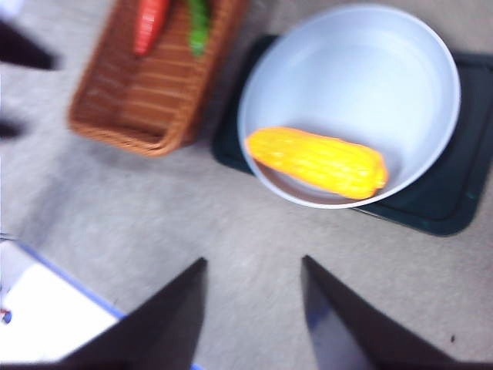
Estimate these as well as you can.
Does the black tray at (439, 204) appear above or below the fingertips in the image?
above
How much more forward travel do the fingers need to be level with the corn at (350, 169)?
15.8 cm
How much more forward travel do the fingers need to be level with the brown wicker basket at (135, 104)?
37.3 cm
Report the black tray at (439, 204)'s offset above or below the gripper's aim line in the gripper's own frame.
down by 4.8 cm
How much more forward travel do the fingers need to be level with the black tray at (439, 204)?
15.7 cm
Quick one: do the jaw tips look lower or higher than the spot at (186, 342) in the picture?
higher
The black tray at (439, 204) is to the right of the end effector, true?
yes
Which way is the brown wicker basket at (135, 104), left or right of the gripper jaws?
left
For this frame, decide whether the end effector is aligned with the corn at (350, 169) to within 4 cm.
no
